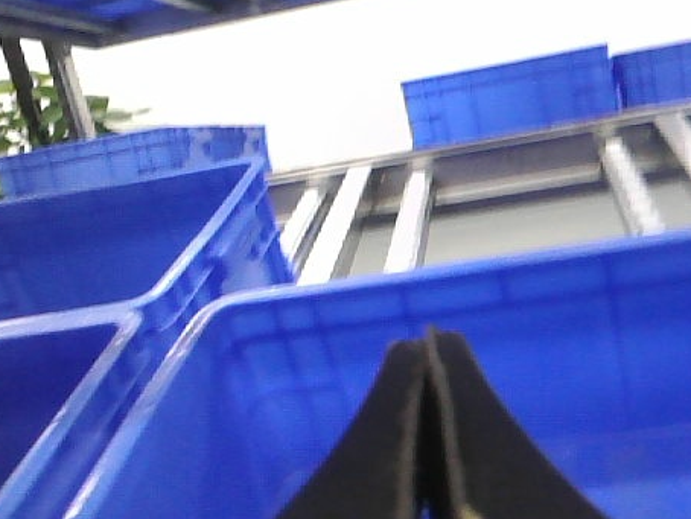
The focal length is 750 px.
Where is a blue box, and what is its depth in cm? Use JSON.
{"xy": [563, 87], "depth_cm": 151.6}
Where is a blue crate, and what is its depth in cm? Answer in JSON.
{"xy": [134, 156], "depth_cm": 164.3}
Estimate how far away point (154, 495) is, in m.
0.418
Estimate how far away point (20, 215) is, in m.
0.902
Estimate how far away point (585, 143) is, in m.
1.161
